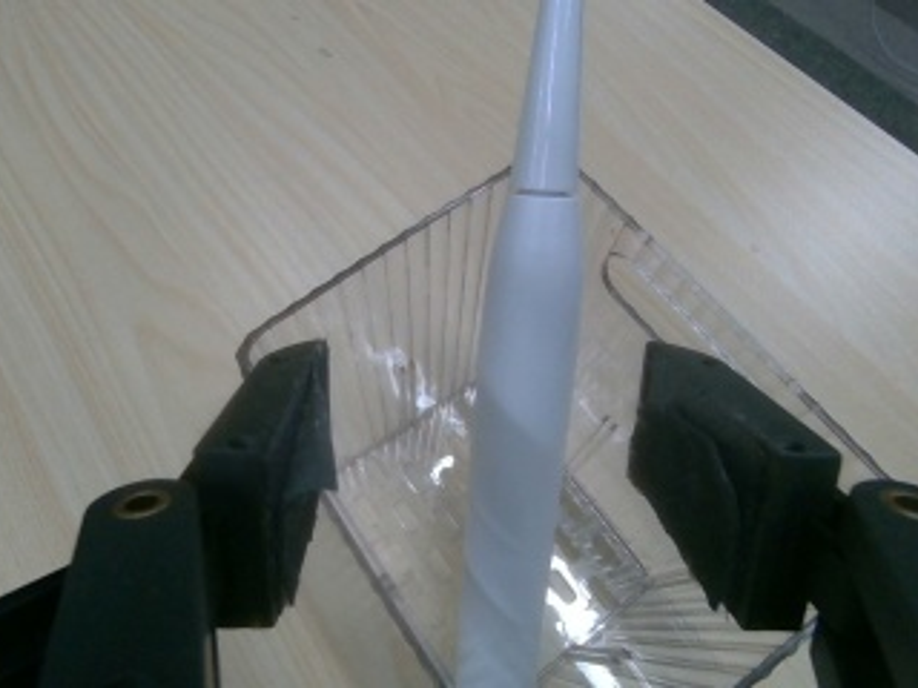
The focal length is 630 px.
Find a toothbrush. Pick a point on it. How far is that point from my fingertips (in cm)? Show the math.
Where the fingertips would meet: at (475, 380), depth ≈ 11.2 cm
Toothbrush: at (535, 273), depth ≈ 14.0 cm
Ahead = object depth − fingertip depth = 14.0 − 11.2 = 2.8 cm
Right of the fingertips ≈ 1.6 cm
Down from the fingertips ≈ -2.2 cm
Distance = √(ahead² + right² + down²) = √(2.8² + 1.6² + (-2.2)²) = 3.9 cm
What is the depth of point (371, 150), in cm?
30.0
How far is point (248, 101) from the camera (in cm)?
31.1
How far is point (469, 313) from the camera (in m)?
0.195
